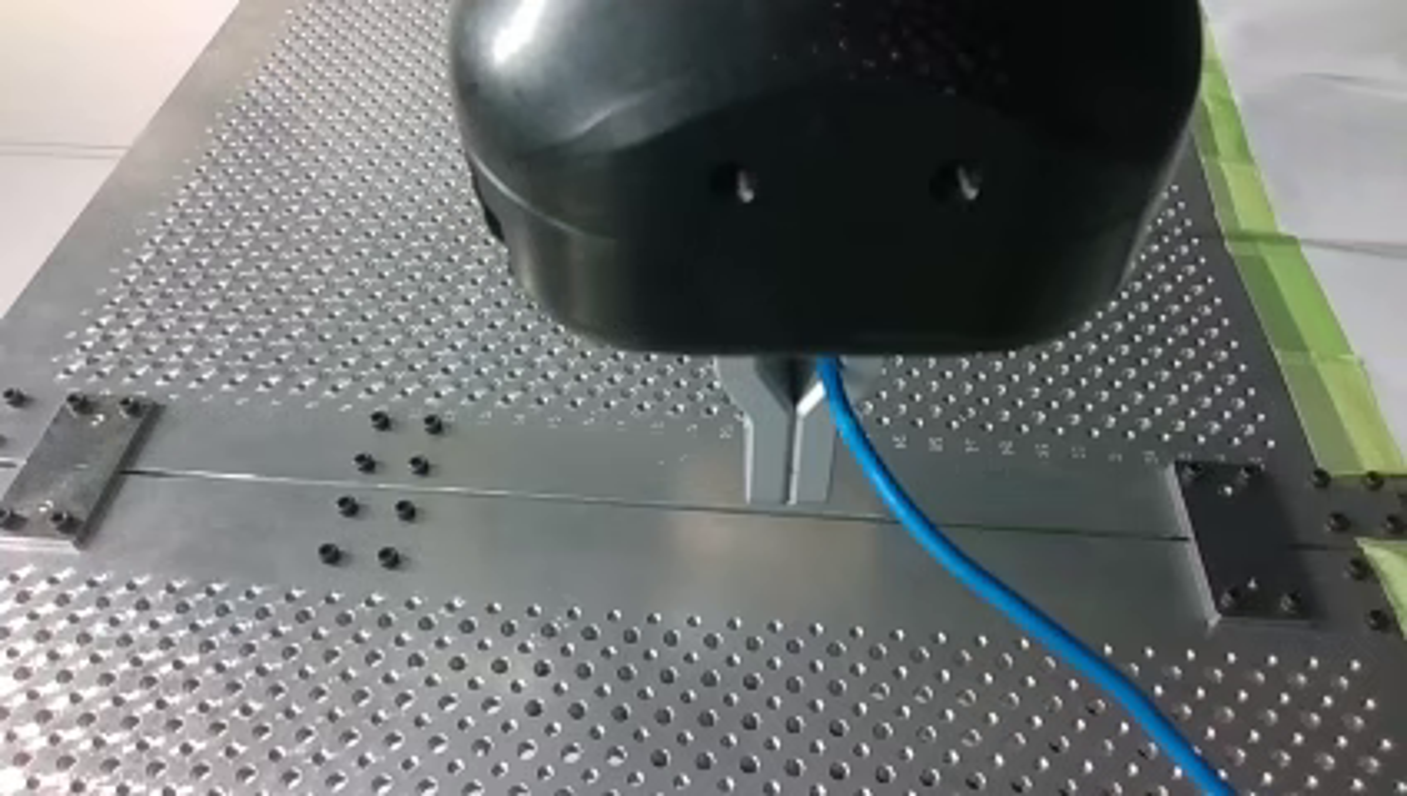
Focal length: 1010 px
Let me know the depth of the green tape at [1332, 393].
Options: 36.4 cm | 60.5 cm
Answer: 60.5 cm
